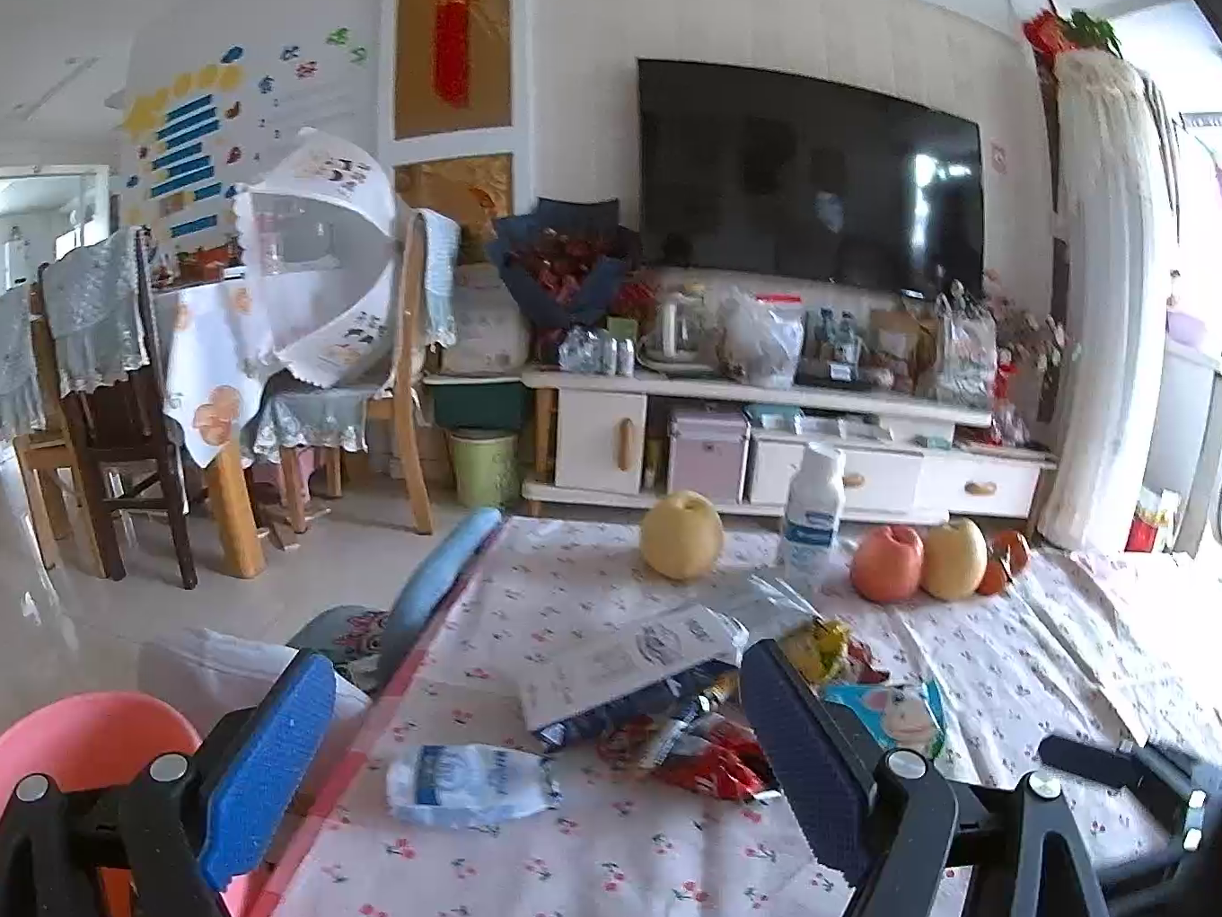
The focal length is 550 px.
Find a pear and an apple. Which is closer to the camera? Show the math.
Pear: pixel (681, 535), depth ≈ 48.1 cm
Apple: pixel (887, 564), depth ≈ 42.6 cm
Comparison: 42.6 < 48.1
Answer: apple
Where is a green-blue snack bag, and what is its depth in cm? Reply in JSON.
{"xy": [896, 715], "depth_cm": 27.9}
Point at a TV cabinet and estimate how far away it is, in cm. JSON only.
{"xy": [777, 449], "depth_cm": 141.1}
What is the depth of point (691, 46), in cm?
124.9
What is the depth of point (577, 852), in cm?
24.6
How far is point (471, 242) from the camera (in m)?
1.644
